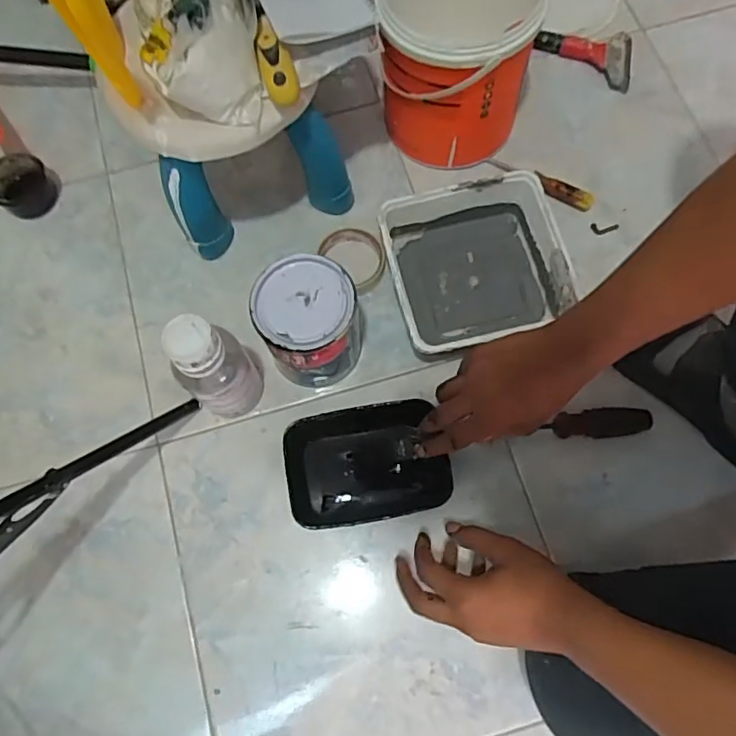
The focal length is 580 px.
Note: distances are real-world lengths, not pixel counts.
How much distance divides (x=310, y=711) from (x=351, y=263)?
517 millimetres

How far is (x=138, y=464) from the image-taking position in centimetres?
67.4

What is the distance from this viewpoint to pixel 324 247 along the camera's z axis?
750 millimetres

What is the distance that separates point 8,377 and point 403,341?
486 millimetres

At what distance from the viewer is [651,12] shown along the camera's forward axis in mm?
845

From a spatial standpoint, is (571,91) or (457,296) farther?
(571,91)

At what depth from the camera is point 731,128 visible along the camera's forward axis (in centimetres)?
77.2

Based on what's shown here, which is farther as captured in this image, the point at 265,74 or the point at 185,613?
the point at 185,613

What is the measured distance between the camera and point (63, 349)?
72.0 cm

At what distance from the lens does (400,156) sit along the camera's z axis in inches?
31.15

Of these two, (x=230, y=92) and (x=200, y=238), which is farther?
(x=200, y=238)

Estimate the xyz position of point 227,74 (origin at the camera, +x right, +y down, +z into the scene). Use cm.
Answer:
(-12.7, -26.6, 53.1)

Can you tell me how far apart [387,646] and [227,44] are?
1.990 ft

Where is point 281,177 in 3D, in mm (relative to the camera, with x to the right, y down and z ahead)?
(-122, -268, 823)

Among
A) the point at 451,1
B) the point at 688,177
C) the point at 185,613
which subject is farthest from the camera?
the point at 688,177

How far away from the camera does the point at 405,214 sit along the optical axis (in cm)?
70.9

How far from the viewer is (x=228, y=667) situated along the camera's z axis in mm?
600

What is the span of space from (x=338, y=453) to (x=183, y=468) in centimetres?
18.2

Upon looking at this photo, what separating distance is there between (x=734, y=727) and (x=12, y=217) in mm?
924

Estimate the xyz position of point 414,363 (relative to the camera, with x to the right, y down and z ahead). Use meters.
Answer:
(0.056, -0.006, 0.699)

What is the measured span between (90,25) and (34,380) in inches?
15.79

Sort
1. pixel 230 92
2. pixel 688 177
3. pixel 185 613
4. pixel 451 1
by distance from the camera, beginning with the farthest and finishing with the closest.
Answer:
pixel 688 177, pixel 451 1, pixel 185 613, pixel 230 92

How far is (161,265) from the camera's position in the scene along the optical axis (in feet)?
2.468
